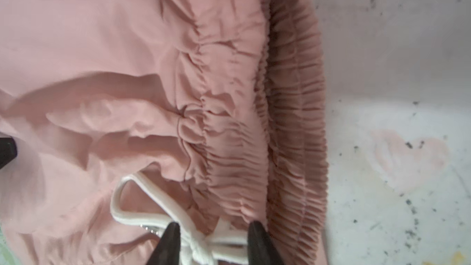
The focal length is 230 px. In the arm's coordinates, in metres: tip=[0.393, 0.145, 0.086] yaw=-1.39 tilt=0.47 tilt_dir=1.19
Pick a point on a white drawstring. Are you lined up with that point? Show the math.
White drawstring: pixel (223, 245)
Going straight down, the gripper lands at: (228, 202)
Offset right in the image ~ 0.000 m
Offset up in the image ~ -0.017 m
Image right, in the arm's axes = (cos(yaw), sin(yaw)) = (cos(-1.39), sin(-1.39)) = (0.180, -0.984)
Image up, in the arm's axes = (-sin(yaw), cos(yaw)) = (0.984, 0.180)
Move = offset right * image right + offset up * image up = 0.000 * (0.180, -0.984) + (-0.017) * (0.984, 0.180) = (-0.017, -0.003) m
New position = tip + move = (0.393, 0.145) + (-0.017, -0.003) = (0.376, 0.142) m
Length of the move = sqrt((-0.017)**2 + (-0.003)**2) = 0.017 m
Lined up (within 0.02 m)? 0.017 < 0.02, so yes
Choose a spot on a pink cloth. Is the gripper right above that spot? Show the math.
Pink cloth: pixel (121, 51)
Going straight down, the gripper lands at: (228, 202)
Offset right in the image ~ -0.049 m
Offset up in the image ~ 0.067 m
Image right, in the arm's axes = (cos(yaw), sin(yaw)) = (cos(-1.39), sin(-1.39)) = (0.180, -0.984)
Image up, in the arm's axes = (-sin(yaw), cos(yaw)) = (0.984, 0.180)
Move = offset right * image right + offset up * image up = -0.049 * (0.180, -0.984) + 0.067 * (0.984, 0.180) = (0.057, 0.060) m
New position = tip + move = (0.393, 0.145) + (0.057, 0.060) = (0.450, 0.205) m
Length of the move = sqrt(0.057**2 + 0.060**2) = 0.083 m
Lined up (within 0.02 m)? 0.083 >= 0.02, so no
